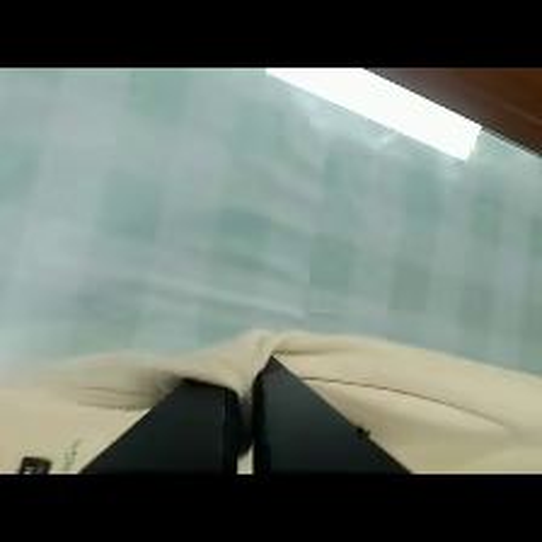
Q: How far from the camera would you say the point at (x=218, y=199) is? Tell me briefly.
A: 386 millimetres, roughly.
Q: Say whether the point at (x=504, y=264) sits closer to the lens than the point at (x=320, y=122) does. Write 1 for yes and 0 for no.
A: 0
Q: Give the 3D distance separating the point at (x=470, y=114) and the point at (x=504, y=264). Tell me briefly.
A: Straight line: 134 millimetres.
Q: Depth-wise, the point at (x=470, y=114) or the point at (x=151, y=100): which comes first? Answer in a sentence.
A: It's the point at (x=151, y=100).
